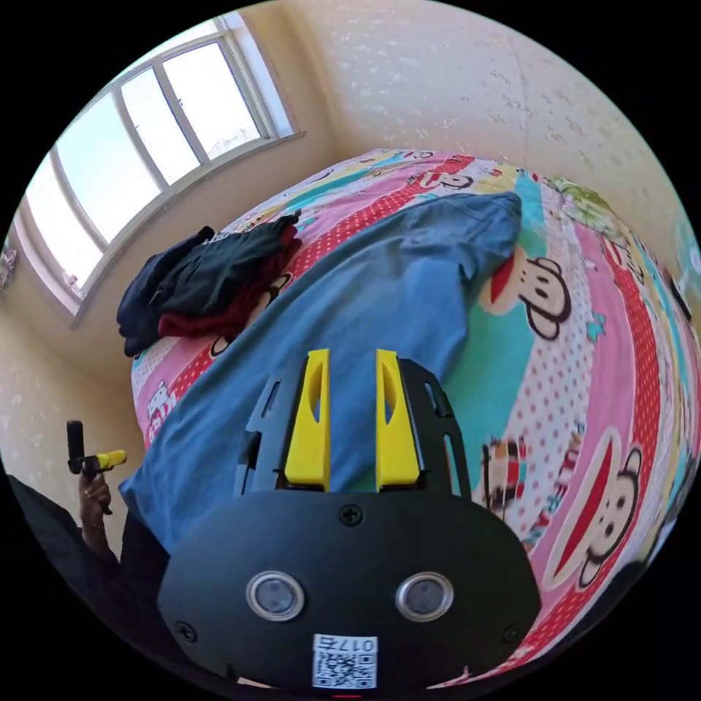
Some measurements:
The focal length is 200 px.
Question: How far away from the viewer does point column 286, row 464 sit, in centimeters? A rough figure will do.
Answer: Around 6 centimeters.

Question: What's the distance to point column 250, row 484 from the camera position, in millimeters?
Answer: Depth: 57 millimeters.

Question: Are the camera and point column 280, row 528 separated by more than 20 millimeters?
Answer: Yes

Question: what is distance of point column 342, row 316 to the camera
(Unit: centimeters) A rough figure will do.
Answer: 24 centimeters or so.

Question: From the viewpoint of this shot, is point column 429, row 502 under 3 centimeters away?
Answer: No

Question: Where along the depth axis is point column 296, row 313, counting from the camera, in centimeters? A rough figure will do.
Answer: It's about 26 centimeters away.

